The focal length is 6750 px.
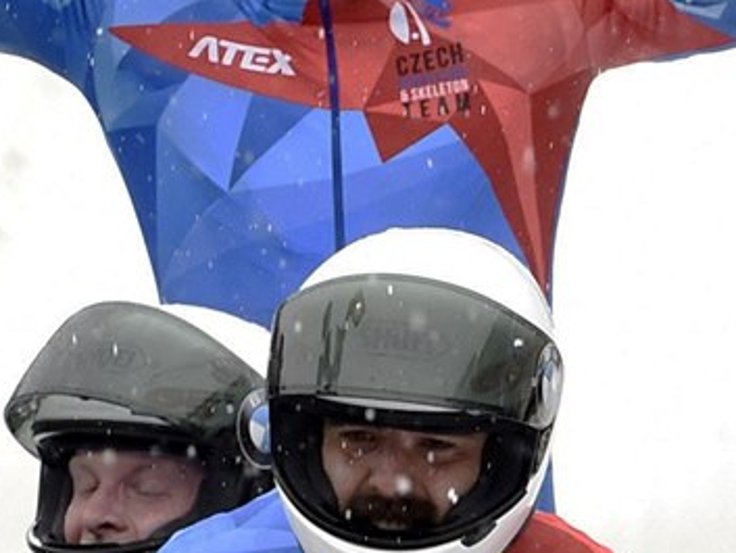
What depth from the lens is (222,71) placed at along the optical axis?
9324mm

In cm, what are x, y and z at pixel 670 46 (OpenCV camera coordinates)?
(42, -32, 943)

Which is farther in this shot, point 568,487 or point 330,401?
point 568,487

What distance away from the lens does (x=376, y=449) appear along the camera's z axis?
21.7 feet

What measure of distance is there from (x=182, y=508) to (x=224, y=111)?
4.61 feet

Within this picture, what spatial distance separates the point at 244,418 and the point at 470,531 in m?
1.29

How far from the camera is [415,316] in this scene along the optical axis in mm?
6516

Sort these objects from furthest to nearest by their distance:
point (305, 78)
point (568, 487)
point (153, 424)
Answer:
1. point (568, 487)
2. point (305, 78)
3. point (153, 424)

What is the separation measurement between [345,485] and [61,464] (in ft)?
5.03

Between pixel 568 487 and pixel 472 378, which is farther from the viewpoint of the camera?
pixel 568 487

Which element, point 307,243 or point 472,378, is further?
point 307,243

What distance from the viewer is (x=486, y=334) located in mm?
6511

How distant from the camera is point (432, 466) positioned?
6.61 meters

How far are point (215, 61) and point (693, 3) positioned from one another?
66 cm

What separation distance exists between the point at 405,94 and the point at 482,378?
276 centimetres

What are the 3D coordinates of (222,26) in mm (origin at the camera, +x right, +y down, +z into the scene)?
(-202, -347, 9362)

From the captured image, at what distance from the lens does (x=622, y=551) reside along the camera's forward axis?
15144 mm

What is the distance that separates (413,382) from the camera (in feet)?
21.1

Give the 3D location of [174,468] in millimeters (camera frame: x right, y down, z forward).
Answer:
(-228, 226, 7950)

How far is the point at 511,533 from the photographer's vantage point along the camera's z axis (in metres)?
6.66

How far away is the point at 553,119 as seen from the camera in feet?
30.7

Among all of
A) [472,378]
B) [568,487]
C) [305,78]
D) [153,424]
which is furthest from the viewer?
[568,487]

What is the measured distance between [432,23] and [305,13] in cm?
18
